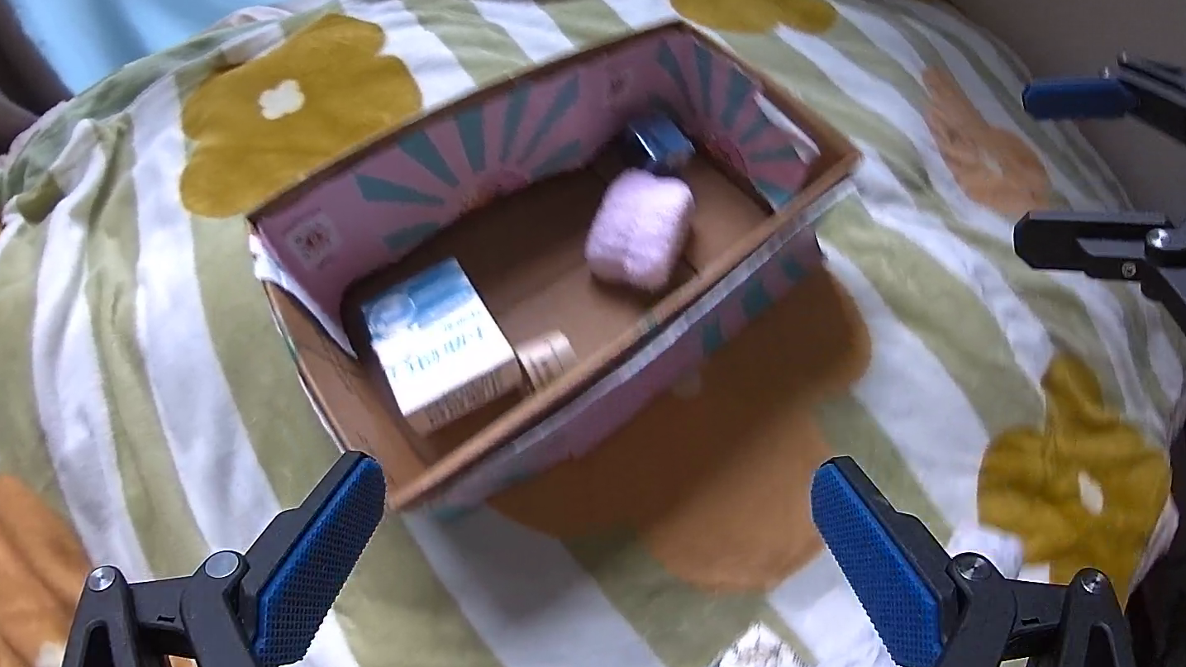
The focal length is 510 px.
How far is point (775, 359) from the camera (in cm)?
32.9
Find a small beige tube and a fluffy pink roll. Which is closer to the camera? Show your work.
Small beige tube: pixel (548, 360), depth ~ 30.1 cm
Fluffy pink roll: pixel (641, 231), depth ~ 33.3 cm
Depths: 30.1 < 33.3
Closer: small beige tube
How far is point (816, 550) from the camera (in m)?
0.269
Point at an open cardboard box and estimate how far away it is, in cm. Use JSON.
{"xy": [773, 239], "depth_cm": 25.3}
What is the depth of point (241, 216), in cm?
34.0
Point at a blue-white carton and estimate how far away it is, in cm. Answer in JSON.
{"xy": [435, 346], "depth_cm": 28.3}
